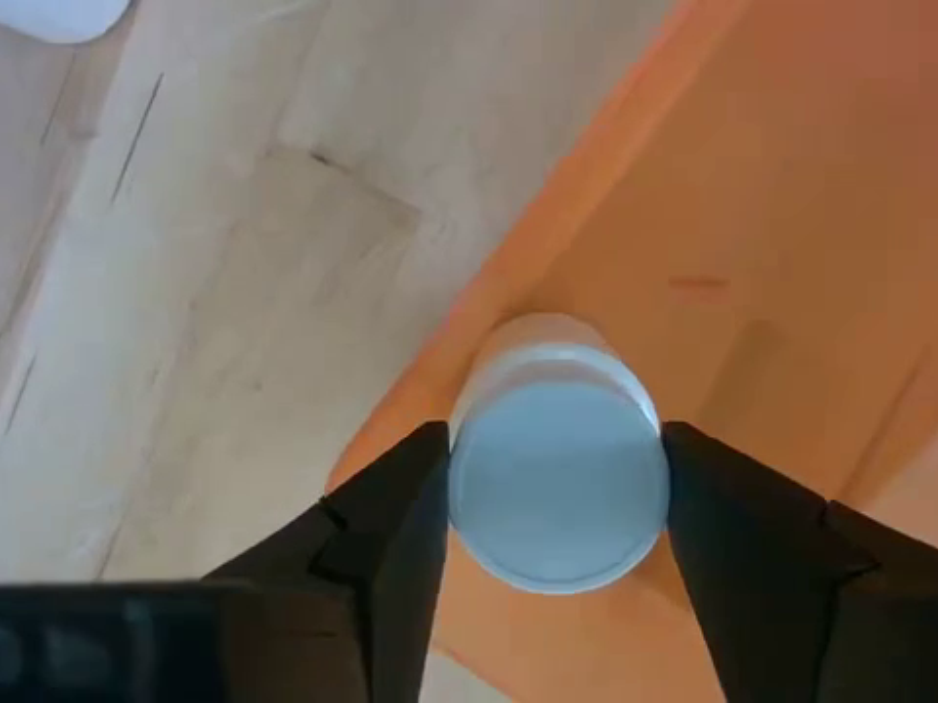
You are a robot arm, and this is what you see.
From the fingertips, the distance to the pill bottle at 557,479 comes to 0.7 cm.
